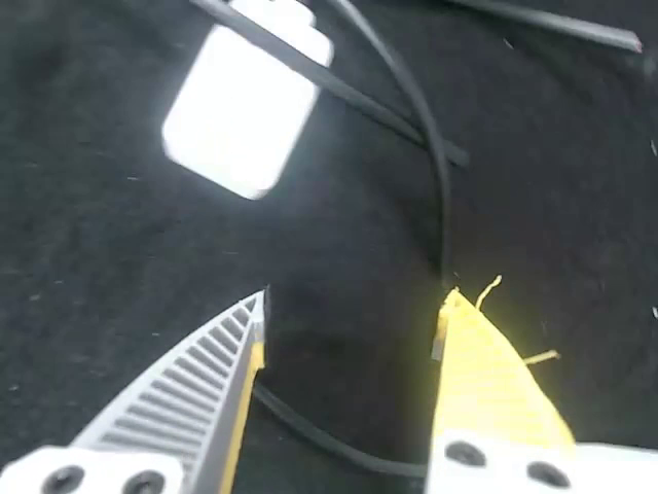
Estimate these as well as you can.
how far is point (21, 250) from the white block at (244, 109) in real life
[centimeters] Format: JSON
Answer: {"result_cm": 7.3}
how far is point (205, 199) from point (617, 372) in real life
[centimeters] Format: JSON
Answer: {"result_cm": 16.7}
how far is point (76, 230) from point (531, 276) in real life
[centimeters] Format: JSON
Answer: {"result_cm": 15.2}
